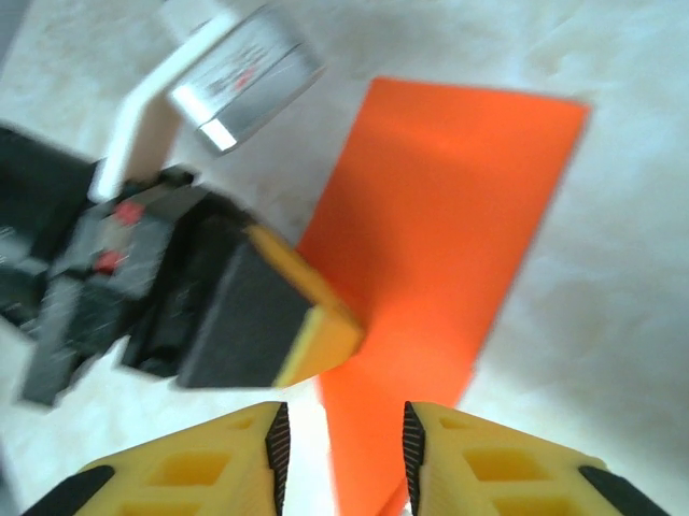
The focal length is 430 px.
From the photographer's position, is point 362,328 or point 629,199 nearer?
point 629,199

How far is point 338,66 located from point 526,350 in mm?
164

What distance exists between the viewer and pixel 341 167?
0.204 m

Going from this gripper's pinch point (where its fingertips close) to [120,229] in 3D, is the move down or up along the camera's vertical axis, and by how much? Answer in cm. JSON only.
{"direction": "up", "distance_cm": 4.4}

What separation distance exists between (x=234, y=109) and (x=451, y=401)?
0.411 feet

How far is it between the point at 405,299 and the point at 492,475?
10.5 cm

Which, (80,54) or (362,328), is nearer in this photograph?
(362,328)

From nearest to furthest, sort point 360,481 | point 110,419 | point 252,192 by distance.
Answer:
point 360,481 < point 252,192 < point 110,419

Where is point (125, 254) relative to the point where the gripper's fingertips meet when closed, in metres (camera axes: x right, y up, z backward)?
(-0.058, 0.038, -0.017)

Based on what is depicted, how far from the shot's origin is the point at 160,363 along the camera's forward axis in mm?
147

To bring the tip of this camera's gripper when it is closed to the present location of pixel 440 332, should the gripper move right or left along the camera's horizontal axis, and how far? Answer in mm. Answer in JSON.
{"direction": "right", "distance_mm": 37}

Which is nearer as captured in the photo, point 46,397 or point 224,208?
point 46,397

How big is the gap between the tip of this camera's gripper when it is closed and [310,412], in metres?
0.101

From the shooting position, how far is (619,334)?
135mm

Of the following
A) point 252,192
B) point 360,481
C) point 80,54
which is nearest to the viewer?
point 360,481

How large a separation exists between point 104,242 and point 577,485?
114 millimetres

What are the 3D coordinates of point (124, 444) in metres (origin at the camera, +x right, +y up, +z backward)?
(-0.130, -0.108, -0.248)

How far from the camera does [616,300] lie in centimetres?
13.7

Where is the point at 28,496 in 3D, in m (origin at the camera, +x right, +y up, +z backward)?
(-0.216, -0.160, -0.287)

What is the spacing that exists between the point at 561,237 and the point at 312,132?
0.129 meters

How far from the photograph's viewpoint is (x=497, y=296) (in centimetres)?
15.7

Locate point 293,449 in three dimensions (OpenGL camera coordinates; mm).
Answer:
(-23, -84, -189)

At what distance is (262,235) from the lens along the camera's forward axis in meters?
0.161

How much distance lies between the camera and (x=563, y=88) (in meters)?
0.158

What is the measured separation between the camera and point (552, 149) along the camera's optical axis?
0.156 meters

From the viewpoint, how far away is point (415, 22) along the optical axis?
19.8 cm

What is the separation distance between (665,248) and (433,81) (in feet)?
0.370
